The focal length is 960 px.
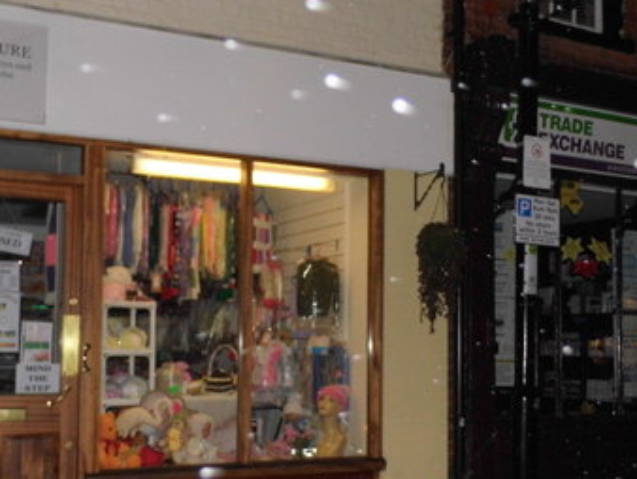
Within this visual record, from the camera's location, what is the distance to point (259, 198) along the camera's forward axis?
23.4 ft

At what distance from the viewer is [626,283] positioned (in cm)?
869

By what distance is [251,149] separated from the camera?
22.2 ft

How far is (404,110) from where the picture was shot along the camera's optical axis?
7.37 meters

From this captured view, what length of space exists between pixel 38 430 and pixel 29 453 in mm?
150

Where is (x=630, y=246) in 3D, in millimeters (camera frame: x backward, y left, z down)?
(-8712, -2825, 62)

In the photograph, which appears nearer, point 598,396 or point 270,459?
point 270,459

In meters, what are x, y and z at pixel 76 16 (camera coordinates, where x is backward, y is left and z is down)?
(-6.25, 1.54, -1.41)

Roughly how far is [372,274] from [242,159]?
4.28ft

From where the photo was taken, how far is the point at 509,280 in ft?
26.2

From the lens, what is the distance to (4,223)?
20.1ft

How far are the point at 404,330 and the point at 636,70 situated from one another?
338 cm

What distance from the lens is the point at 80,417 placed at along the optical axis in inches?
242

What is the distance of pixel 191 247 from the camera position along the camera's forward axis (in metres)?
6.96

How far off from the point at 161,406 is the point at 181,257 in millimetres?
1073

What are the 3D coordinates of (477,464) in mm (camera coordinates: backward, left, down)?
(-7341, -1231, 1741)

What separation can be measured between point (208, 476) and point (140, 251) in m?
1.62

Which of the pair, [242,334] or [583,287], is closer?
[242,334]

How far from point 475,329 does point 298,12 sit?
2.73 m

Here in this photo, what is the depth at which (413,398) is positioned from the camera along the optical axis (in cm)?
723
